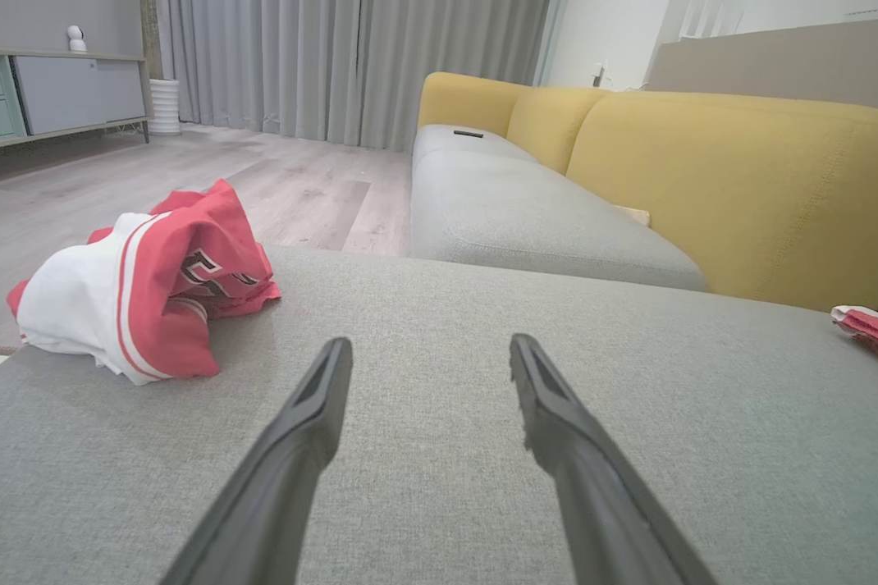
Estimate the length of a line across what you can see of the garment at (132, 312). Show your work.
Actual size: about 17.4 cm
Edge pixels: (52, 351), (262, 249)
Size in pixels = sqrt((262 - 52)^2 + (351 - 249)^2) = 233 px
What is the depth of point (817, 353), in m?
0.43
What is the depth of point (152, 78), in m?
2.82
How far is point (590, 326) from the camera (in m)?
0.40
